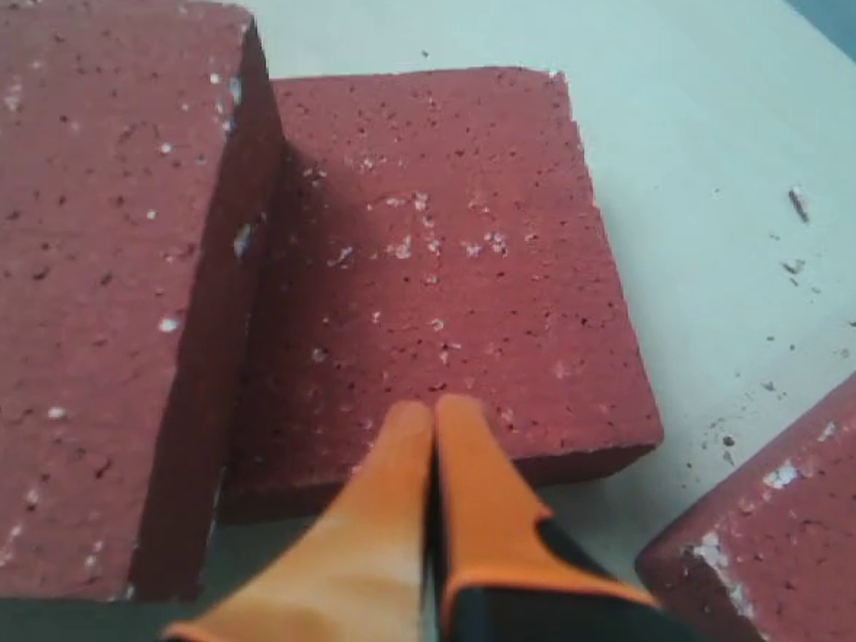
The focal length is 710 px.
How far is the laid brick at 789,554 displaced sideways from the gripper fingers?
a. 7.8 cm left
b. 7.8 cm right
b

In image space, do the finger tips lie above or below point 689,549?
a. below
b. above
b

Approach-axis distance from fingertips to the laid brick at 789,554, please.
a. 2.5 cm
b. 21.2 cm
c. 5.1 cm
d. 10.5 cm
a

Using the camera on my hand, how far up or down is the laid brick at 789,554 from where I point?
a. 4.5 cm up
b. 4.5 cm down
b

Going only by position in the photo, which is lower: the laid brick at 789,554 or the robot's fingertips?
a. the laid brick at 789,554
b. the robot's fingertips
a

